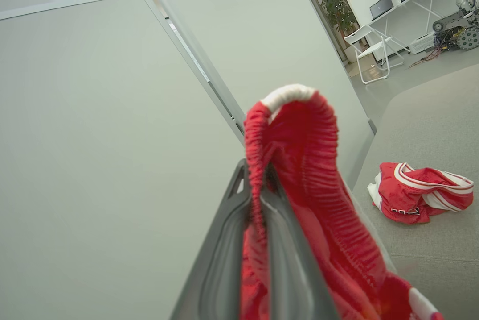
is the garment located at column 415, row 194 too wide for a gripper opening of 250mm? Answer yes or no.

No.

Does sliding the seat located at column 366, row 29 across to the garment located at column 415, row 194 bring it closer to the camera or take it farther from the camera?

Closer.

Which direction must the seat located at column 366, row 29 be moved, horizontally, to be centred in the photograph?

Left.

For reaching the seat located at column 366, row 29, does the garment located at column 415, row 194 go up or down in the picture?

Up.

